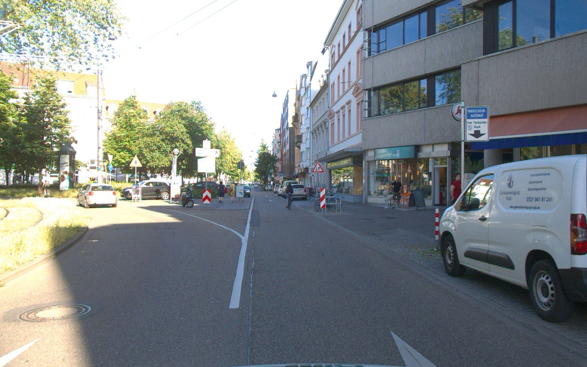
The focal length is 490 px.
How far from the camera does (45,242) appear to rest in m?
11.1

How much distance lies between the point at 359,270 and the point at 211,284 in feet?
8.94

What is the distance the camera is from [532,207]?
6033mm

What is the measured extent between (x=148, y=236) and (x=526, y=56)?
1276 cm

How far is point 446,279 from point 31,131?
51493 millimetres

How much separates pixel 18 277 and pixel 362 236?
8.96 metres

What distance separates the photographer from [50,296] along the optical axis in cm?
674

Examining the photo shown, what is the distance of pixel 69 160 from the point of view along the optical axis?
5012 centimetres

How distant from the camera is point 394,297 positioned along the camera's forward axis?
6691mm

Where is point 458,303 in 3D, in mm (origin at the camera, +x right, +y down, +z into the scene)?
(2062, 1508, 6351)

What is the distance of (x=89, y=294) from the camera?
675 cm

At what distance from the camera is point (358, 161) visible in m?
39.0

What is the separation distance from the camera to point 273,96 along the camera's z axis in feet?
135

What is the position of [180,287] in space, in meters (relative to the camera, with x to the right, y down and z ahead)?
(-1.74, 1.51, 7.31)

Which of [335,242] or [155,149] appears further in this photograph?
[155,149]

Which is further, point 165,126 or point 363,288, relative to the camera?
point 165,126

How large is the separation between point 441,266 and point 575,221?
160 inches

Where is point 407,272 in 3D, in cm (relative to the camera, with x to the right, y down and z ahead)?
(188, 151, 852)

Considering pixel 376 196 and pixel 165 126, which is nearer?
pixel 376 196

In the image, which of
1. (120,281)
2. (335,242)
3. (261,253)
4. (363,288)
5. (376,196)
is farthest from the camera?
(376,196)

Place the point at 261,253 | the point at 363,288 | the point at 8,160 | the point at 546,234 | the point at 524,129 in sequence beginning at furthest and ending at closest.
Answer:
the point at 8,160, the point at 524,129, the point at 261,253, the point at 363,288, the point at 546,234

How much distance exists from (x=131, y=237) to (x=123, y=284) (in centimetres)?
708

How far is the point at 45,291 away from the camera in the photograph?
23.2 ft
